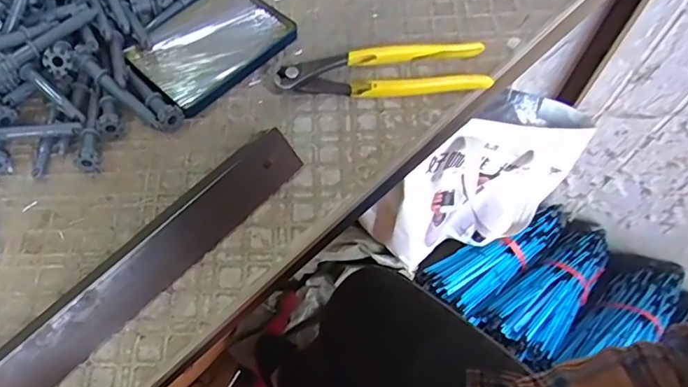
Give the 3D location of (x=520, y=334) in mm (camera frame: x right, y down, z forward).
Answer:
(286, 238, 901)

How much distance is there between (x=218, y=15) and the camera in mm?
481

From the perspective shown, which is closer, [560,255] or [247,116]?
[247,116]

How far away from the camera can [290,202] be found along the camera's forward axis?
1.245 ft

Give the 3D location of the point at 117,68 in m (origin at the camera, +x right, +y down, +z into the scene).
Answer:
(-0.188, -0.104, 0.411)

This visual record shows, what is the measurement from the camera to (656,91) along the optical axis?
0.836 meters

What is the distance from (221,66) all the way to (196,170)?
11.5 cm

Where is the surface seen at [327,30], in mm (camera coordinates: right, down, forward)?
(-18, -140, 469)

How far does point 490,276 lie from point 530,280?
0.065m

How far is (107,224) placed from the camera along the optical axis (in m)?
0.361

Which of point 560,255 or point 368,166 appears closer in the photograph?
point 368,166

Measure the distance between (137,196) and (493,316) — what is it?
0.714 metres

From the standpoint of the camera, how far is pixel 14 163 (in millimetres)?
382

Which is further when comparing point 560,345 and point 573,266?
point 573,266

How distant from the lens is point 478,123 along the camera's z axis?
751 mm

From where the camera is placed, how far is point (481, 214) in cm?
89.5

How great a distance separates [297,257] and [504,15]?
0.920 ft

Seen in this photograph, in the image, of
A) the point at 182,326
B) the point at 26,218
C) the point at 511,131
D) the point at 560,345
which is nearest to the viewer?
the point at 182,326

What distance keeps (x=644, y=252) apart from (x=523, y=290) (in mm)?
245

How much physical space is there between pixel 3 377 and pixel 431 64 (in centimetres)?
39.0

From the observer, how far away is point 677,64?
79.3cm

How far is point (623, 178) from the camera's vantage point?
0.960 meters

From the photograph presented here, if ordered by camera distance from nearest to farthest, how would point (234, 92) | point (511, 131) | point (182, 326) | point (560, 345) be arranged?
1. point (182, 326)
2. point (234, 92)
3. point (511, 131)
4. point (560, 345)
